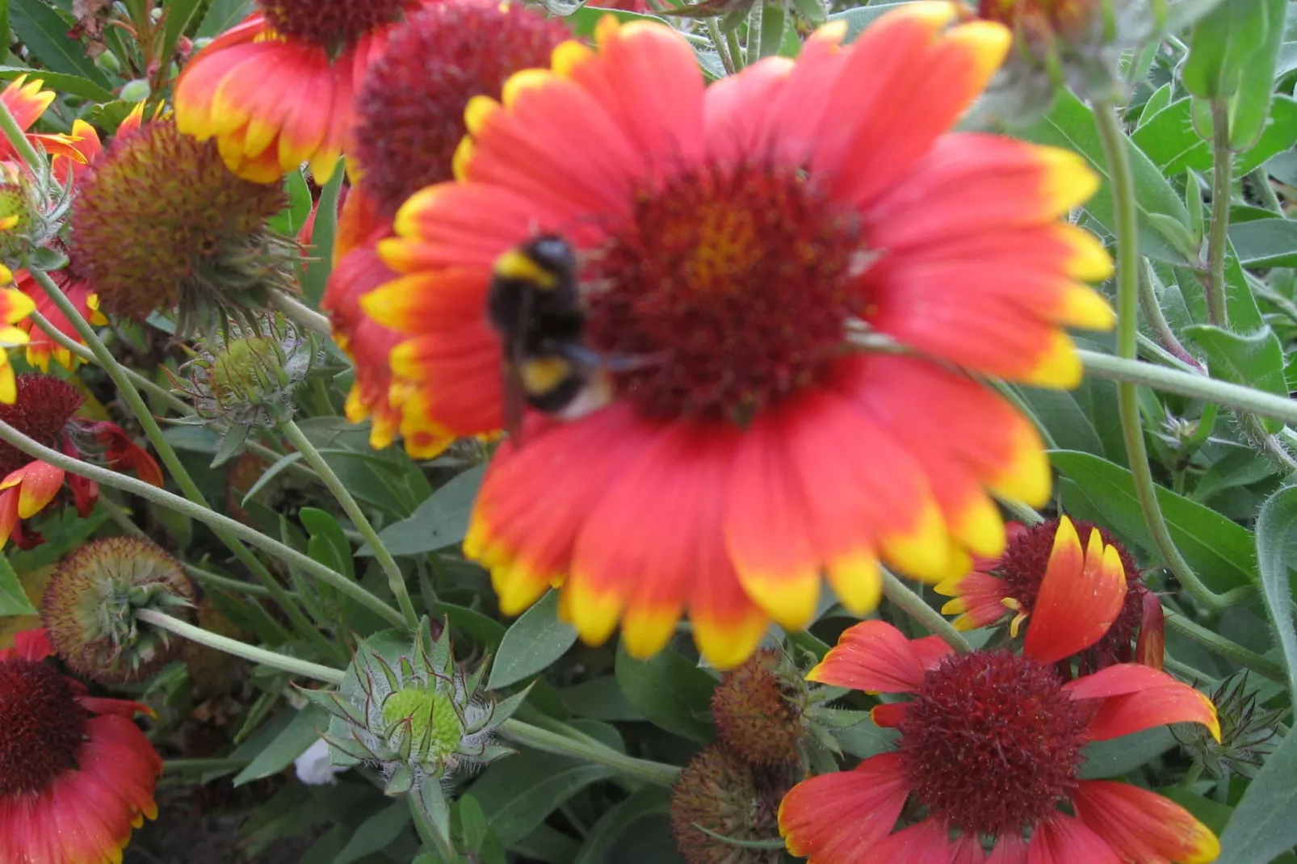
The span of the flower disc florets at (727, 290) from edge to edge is 26 mm.
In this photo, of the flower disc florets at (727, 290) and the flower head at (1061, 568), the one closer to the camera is the flower disc florets.
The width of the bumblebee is 8 mm.
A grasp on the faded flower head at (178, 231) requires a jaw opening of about 32 mm.
